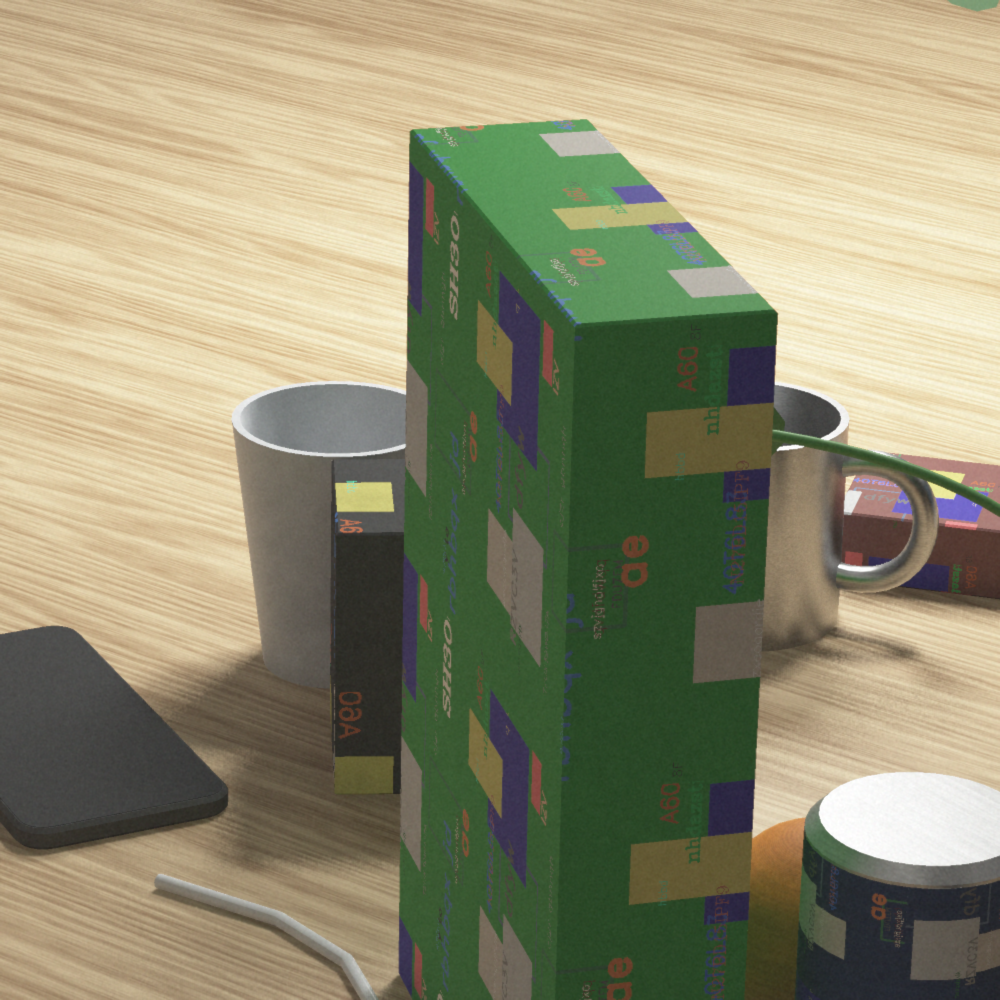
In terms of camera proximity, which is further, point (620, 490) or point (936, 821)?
point (936, 821)

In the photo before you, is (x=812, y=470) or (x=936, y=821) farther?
(x=812, y=470)

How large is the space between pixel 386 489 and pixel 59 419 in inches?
14.29

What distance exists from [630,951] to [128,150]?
1.061m

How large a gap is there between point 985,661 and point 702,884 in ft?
1.454

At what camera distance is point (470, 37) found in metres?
2.317

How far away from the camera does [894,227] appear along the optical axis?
201.4 cm

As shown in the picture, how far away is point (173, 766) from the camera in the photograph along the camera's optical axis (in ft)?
4.651

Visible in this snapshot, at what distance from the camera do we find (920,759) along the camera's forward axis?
1454 millimetres

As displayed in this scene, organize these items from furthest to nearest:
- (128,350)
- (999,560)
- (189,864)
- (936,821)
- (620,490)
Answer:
(128,350) > (999,560) > (189,864) > (936,821) > (620,490)

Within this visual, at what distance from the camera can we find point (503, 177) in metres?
1.152

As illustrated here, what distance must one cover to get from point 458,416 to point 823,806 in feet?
0.498

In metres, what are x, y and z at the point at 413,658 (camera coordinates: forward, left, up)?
(1.244, 0.026, -0.048)

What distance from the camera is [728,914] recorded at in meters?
1.118

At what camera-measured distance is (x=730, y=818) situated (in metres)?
1.106

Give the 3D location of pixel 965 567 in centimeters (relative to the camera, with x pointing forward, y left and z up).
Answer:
(158.7, -18.1, -2.6)

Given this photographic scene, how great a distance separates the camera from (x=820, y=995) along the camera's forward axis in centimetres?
113.9
